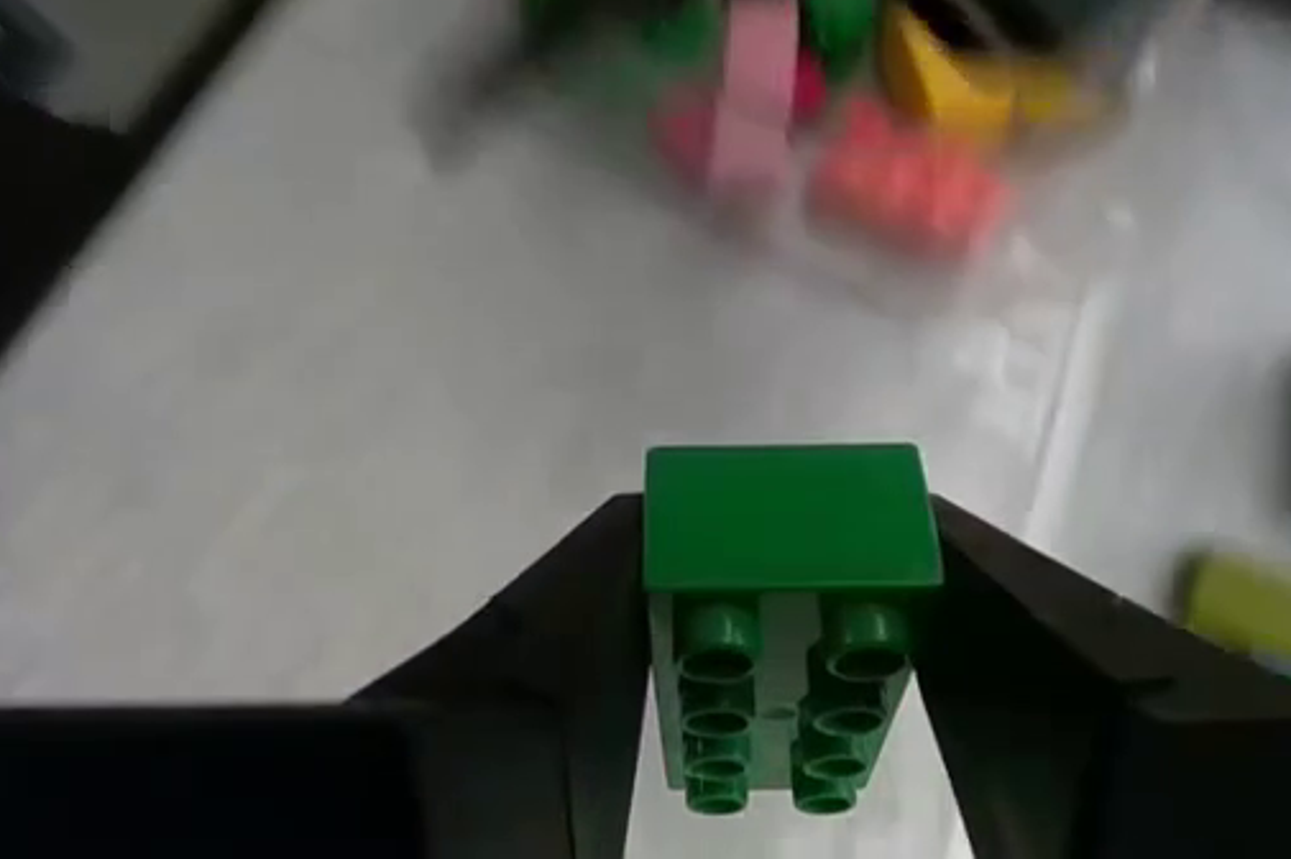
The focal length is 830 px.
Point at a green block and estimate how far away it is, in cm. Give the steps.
Location: (793, 568)
Edge pixels: (650, 628), (911, 628)
Size in the image = 911 − 650 = 261 px
Physical size ≈ 2.8 cm
Distance from the camera = focal length × physical size / size in the image = 830 × 2.8 / 261 = 8.9 cm
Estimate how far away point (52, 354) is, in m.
0.296
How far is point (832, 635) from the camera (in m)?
0.089
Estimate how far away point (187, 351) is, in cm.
29.5
